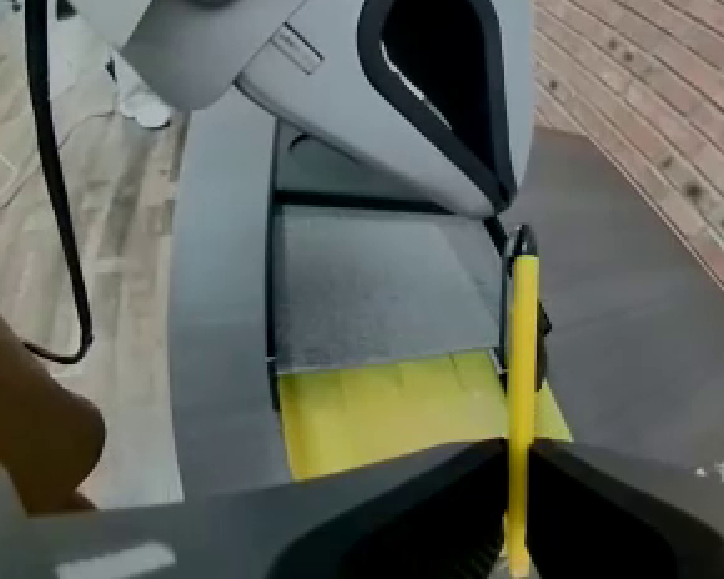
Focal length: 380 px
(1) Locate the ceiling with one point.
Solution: not visible
(2) The yellow pen at pixel (x=523, y=383): more than 9.4 inches from the lens or not? Answer yes or no.
Solution: no
